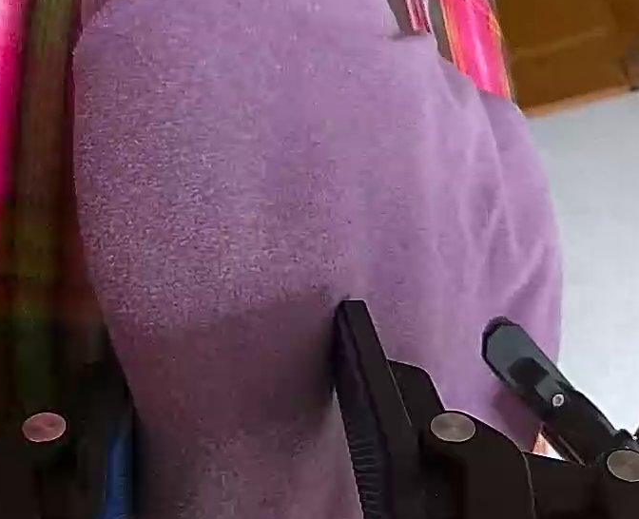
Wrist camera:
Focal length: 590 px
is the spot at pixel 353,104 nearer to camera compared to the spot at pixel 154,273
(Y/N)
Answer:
N
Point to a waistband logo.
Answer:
waistband logo not visible
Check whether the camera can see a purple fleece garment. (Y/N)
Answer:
Y
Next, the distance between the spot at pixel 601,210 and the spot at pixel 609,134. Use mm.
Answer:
195 mm
